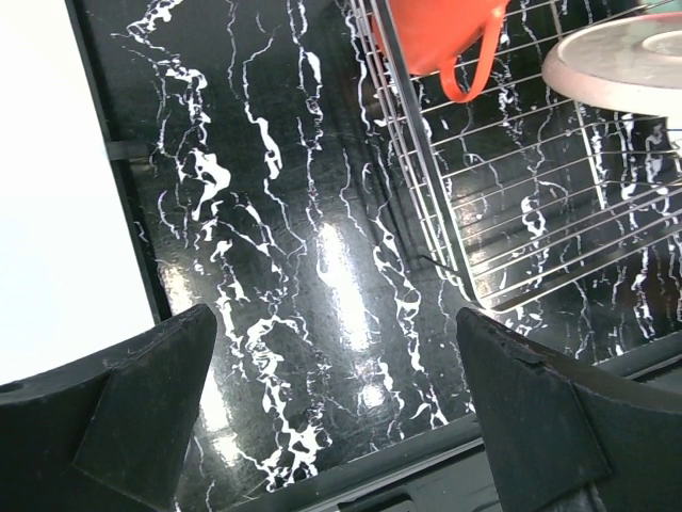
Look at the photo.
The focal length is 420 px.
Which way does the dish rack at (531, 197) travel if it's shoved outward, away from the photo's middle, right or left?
Right.
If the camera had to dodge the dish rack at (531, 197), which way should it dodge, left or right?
Left.
